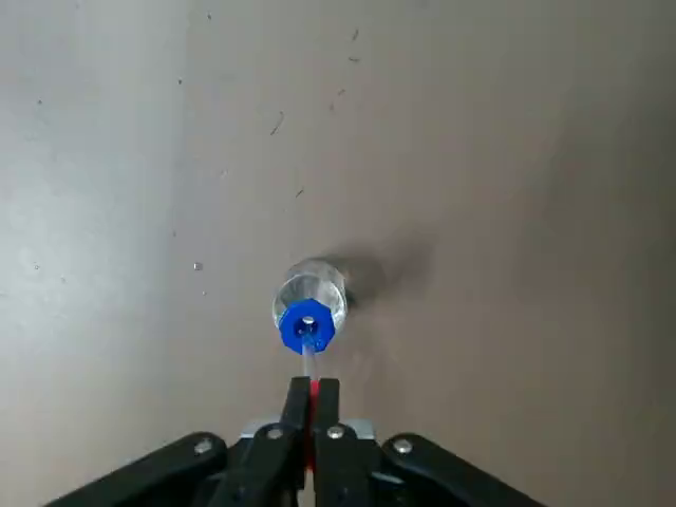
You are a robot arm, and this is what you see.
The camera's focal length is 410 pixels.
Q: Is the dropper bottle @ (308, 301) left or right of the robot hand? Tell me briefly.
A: In the photo, the dropper bottle @ (308, 301) is found to the left of the gripper.
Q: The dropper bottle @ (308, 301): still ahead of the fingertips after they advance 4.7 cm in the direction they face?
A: yes
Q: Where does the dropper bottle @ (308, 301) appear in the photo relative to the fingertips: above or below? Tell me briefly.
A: The dropper bottle @ (308, 301) appears above the fingertips in the photo.
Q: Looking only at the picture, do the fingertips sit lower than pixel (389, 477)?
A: No.
